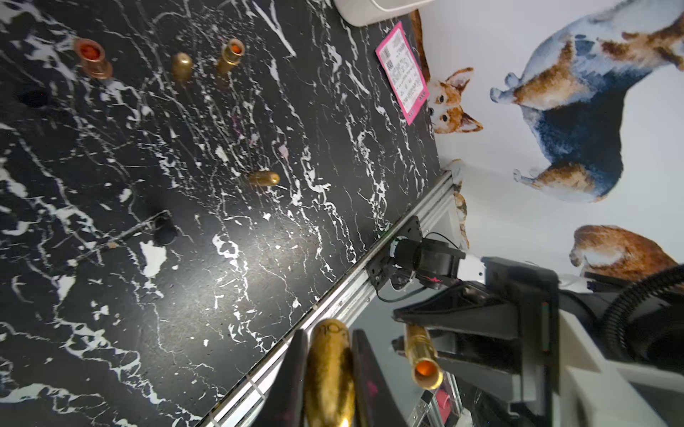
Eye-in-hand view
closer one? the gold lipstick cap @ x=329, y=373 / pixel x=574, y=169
The gold lipstick cap @ x=329, y=373.
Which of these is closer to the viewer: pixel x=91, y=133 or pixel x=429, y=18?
Pixel x=91, y=133.
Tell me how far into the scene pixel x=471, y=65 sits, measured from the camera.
54.4 cm.
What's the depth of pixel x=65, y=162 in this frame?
23.5 cm.
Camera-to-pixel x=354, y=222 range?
48.0 cm.
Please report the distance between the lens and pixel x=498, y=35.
48.4 cm.
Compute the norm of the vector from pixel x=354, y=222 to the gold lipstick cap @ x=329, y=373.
40.2 cm.
